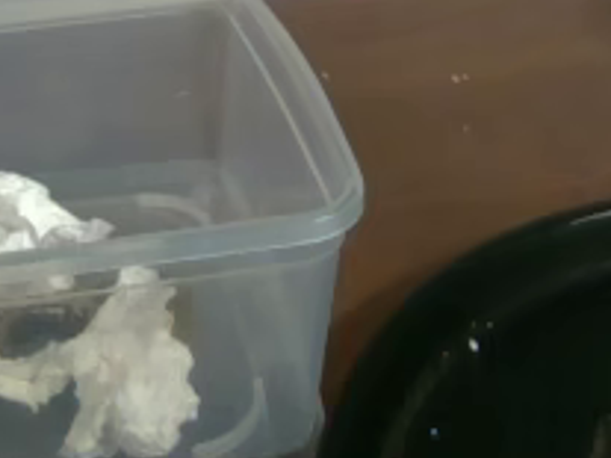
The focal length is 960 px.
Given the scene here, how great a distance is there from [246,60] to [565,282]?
0.148 metres

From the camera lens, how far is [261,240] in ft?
0.790

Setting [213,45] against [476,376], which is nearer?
[476,376]

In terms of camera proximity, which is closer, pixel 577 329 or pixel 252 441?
pixel 252 441

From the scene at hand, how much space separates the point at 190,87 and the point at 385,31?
0.212 m

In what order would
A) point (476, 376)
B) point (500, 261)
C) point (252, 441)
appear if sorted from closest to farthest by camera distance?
point (252, 441), point (476, 376), point (500, 261)

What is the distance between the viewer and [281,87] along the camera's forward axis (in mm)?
313

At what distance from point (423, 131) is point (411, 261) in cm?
10.7

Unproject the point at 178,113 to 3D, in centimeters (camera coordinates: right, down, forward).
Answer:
(-5.6, -5.0, 41.7)

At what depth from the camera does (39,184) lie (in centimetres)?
38.7

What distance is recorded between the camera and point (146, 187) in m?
0.429

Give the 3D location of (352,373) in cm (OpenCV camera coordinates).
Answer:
(1.4, 4.6, 32.7)

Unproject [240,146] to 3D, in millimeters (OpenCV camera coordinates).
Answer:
(-28, -34, 395)

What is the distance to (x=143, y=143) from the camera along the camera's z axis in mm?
424

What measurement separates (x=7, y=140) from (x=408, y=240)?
0.585ft

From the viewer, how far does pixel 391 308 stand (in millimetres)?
384

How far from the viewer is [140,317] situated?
11.17 inches

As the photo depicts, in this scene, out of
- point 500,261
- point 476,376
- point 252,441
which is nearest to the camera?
point 252,441

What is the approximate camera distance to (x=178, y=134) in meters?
0.424

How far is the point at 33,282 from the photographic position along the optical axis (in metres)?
0.231

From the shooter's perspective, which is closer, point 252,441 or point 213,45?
point 252,441

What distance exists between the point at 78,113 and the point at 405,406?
184mm

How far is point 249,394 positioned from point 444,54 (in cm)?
31.7
